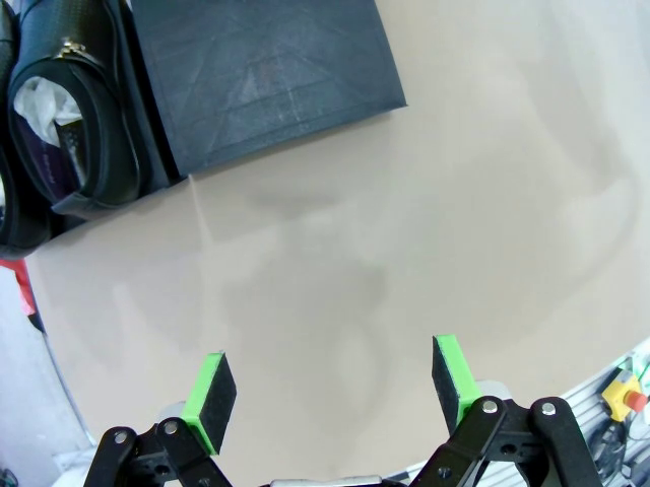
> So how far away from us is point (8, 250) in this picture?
About 224 millimeters.
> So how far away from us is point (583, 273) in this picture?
About 397 millimeters.
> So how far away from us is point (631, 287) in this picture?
About 405 millimeters.
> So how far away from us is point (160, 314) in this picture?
About 369 millimeters.
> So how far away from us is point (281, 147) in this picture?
About 369 millimeters.
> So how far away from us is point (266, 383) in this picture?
About 379 millimeters.
